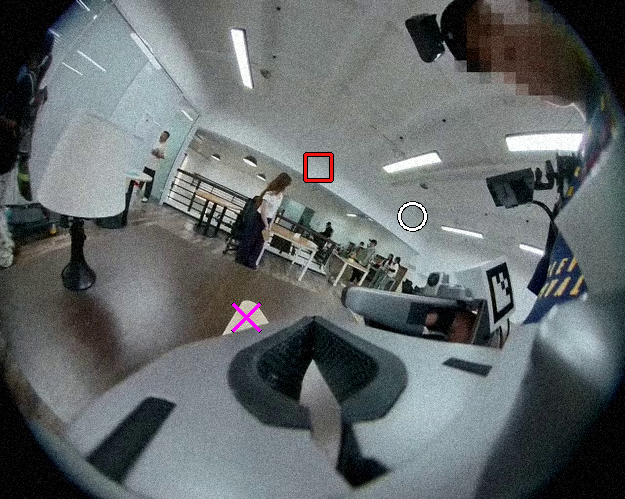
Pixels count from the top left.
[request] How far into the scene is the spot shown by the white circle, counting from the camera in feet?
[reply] 14.6 ft
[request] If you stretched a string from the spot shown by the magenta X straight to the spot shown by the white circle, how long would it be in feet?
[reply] 18.3 ft
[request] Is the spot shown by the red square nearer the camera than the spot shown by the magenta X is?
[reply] nope
